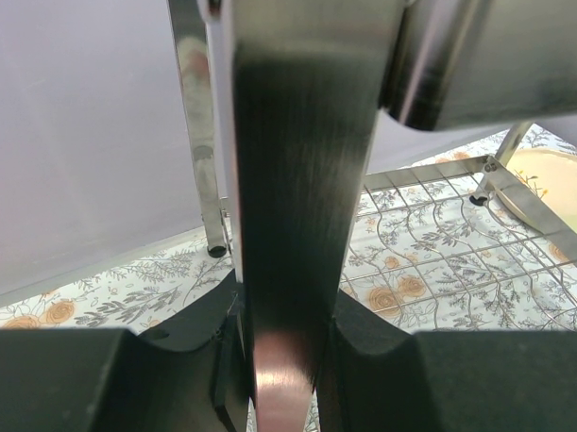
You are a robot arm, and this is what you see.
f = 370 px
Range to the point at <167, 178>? 0.428 m
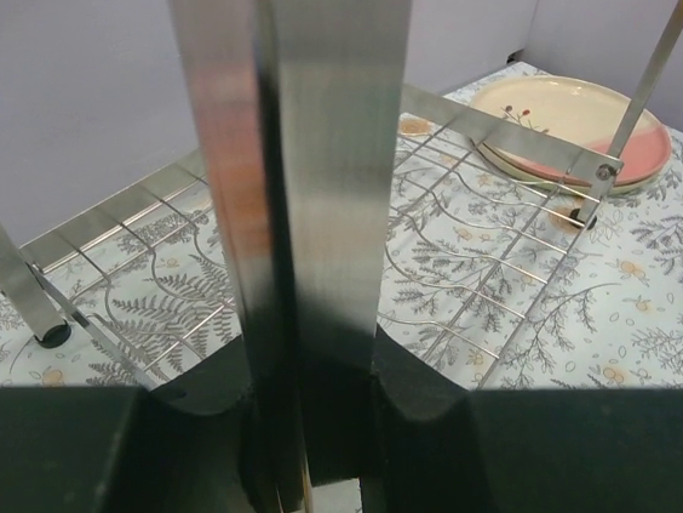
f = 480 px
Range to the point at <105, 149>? 0.400 m
